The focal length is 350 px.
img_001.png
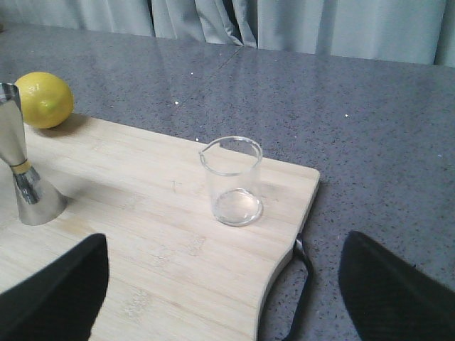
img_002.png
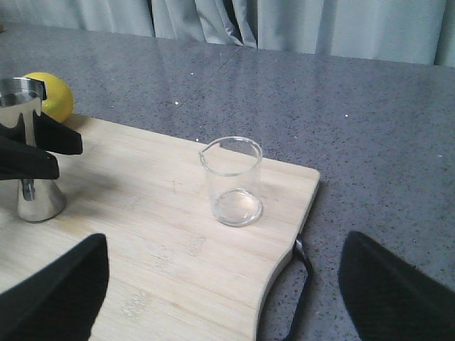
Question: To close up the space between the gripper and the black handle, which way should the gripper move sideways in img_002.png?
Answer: right

